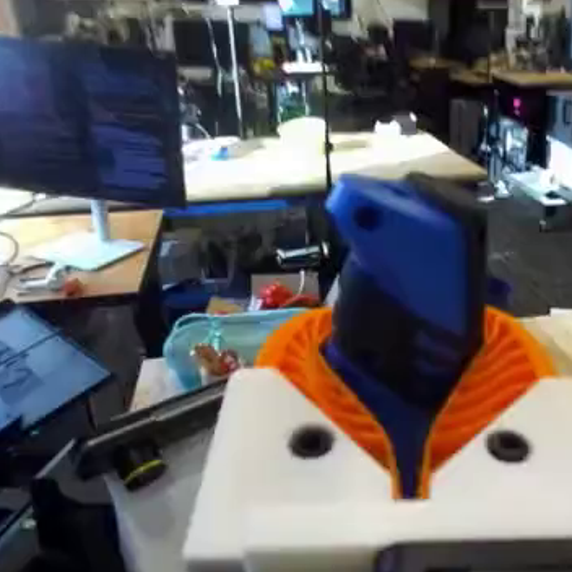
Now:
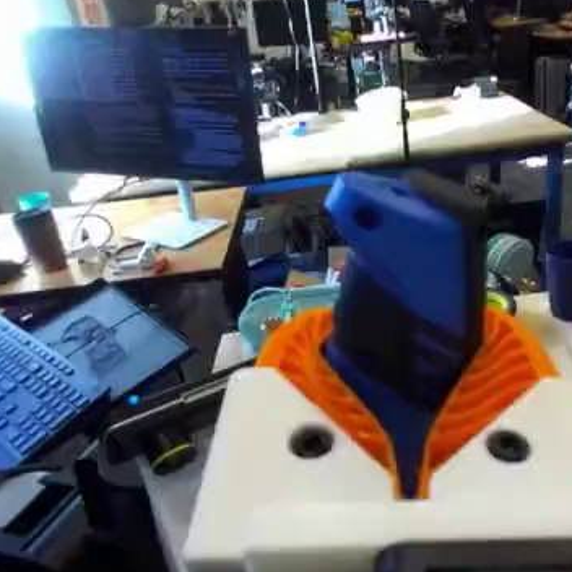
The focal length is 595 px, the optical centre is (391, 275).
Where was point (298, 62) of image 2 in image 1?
[220, 86]
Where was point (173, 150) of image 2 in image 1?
[91, 169]
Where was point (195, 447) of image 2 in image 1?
[165, 463]
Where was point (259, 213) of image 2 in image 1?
[175, 237]
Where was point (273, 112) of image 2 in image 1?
[192, 135]
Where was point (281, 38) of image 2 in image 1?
[203, 60]
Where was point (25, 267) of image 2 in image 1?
out of view
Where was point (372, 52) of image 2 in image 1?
[296, 83]
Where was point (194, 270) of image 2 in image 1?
[108, 293]
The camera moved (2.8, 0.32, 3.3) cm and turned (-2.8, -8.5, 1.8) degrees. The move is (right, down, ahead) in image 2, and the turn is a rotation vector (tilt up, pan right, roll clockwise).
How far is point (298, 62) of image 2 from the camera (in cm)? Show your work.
Same point in image 1: (220, 86)
Lens distortion: small
Corrected for the turn = (220, 86) rotated by (2.8, 8.5, -1.8) degrees = (304, 64)
Parallax in x = 304 - 298 = 6 px, too small to triangulate
Estimated depth ≈ 380.1 cm
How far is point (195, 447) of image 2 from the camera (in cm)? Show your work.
Same point in image 1: (165, 463)
Lens distortion: small
Corrected for the turn = (165, 463) rotated by (2.8, 8.5, -1.8) degrees = (269, 430)
Parallax in x = 269 - 195 = 74 px
Pixels from centre = 269 - 391 = -122 px
Depth = (focal length · move right - pixels from centre · move ahead) / parallax = (595 · 2.8 - (-122) · 3.3) / 74 = (1666 - (-402.6)) / 74 = 2068.6 / 74 = 28.0 cm
